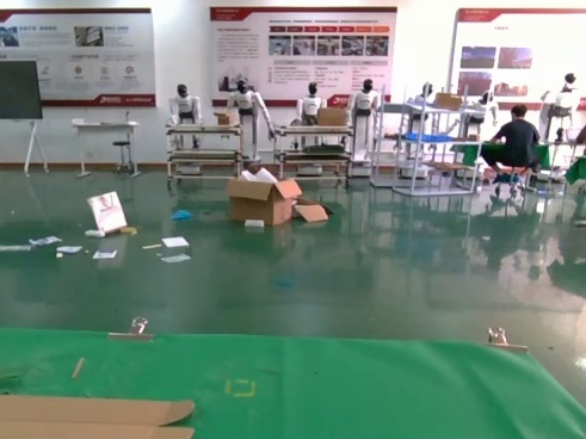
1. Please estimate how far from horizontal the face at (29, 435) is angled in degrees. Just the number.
13
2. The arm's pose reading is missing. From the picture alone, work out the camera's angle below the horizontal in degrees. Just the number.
11
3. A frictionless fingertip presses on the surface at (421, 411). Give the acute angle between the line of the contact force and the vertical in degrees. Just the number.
0
